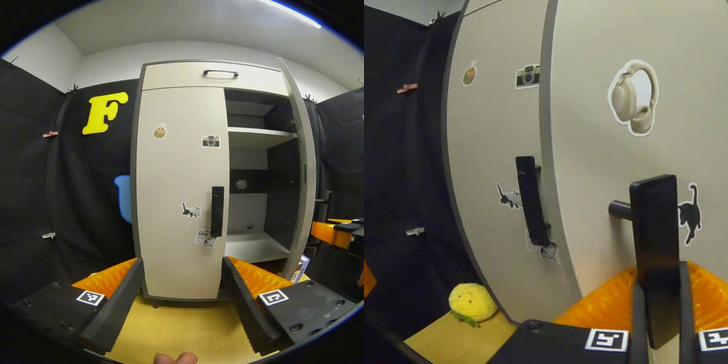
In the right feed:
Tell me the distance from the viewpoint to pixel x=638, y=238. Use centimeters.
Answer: 9.9 centimeters.
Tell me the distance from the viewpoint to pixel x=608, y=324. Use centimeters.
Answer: 8.1 centimeters.
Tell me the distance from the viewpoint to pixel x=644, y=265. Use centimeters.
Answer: 10.0 centimeters.
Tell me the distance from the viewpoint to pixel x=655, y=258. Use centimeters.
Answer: 10.1 centimeters.
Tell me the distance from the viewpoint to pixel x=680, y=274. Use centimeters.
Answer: 10.4 centimeters.
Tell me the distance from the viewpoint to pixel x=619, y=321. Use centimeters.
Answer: 8.2 centimeters.
